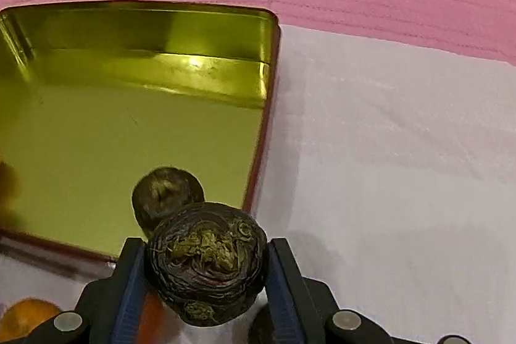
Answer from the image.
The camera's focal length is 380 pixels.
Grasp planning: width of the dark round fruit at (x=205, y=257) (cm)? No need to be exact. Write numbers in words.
four centimetres
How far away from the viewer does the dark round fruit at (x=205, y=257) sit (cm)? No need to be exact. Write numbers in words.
eleven centimetres
